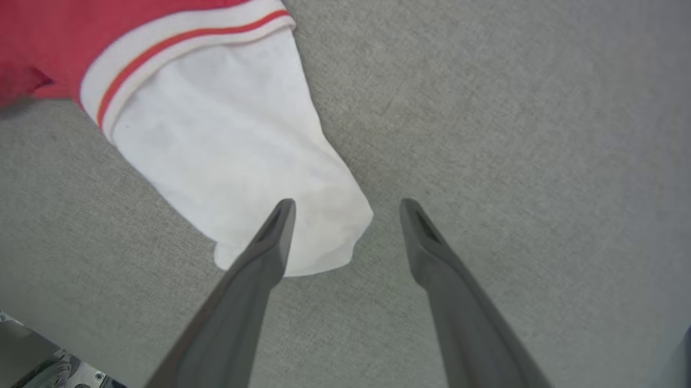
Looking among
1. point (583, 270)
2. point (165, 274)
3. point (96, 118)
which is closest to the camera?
point (96, 118)

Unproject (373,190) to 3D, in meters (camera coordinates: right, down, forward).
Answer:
(0.016, -0.001, 0.147)

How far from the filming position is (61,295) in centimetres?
15.0

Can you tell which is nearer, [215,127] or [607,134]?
[215,127]

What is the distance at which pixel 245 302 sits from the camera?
69mm

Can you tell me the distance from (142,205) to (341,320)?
5.07 inches

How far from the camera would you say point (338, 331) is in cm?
15.8

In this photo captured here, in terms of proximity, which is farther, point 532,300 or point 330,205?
point 532,300

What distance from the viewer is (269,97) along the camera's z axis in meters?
0.134

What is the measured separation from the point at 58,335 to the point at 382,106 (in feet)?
0.792

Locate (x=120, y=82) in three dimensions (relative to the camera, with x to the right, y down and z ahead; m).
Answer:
(-0.103, -0.050, 0.118)

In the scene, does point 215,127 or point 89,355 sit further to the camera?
point 89,355

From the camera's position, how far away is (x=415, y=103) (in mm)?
144

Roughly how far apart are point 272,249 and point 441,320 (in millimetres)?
53

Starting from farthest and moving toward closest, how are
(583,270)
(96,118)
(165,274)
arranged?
(583,270) → (165,274) → (96,118)

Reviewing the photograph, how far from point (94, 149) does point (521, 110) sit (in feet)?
0.775

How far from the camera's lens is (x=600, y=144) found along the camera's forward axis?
16.0cm

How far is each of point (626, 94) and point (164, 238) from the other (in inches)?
11.53

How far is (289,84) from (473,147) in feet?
0.349

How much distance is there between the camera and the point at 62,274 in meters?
0.147

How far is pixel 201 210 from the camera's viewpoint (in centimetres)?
13.9

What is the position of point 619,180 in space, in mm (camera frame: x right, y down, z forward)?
(178, -8, 164)

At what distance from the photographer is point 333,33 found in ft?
0.451
